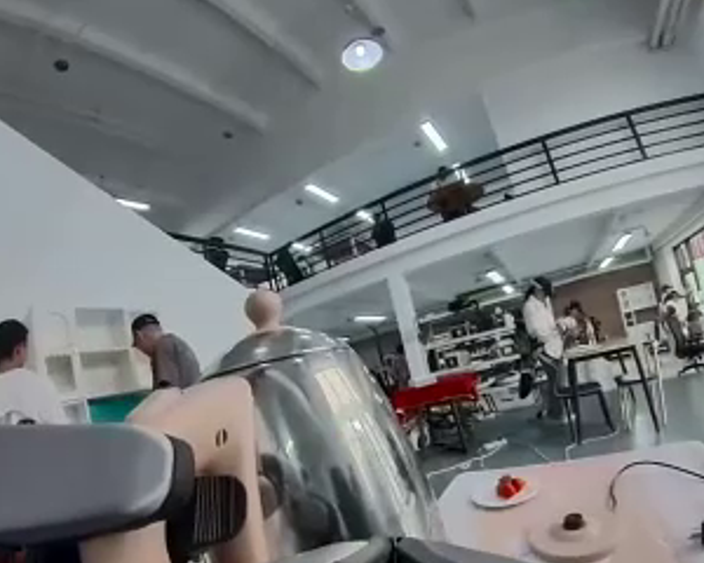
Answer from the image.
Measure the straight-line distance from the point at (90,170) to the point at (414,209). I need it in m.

It comes to 5.139 m.

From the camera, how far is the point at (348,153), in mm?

5715 mm.

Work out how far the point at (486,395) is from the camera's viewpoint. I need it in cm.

Roughly 414.7 cm from the viewpoint.

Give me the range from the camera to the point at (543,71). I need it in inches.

Somewhere near 172.6 in.

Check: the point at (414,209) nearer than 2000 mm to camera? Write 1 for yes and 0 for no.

0

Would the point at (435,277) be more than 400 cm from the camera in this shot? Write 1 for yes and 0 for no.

1

